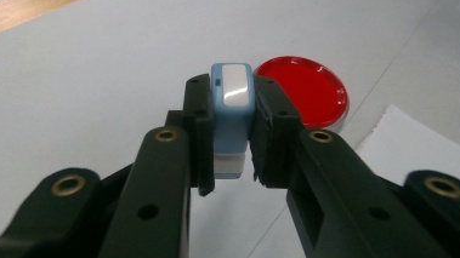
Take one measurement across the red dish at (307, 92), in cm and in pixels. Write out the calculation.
Physical size: about 7.4 cm
Opposite edges: (280, 56), (340, 120)
Apparent size = sqrt((340 - 280)^2 + (120 - 56)^2) = 88 px
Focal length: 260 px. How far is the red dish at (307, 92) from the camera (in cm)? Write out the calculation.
Depth = focal length * physical size / apparent size = 260 * 7.4 / 88 = 21.9 cm
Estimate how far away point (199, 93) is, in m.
0.100
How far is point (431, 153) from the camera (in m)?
0.196
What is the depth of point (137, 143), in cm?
18.5
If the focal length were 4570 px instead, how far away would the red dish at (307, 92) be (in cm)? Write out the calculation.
Depth = focal length * physical size / apparent size = 4570 * 7.4 / 88 = 384.3 cm
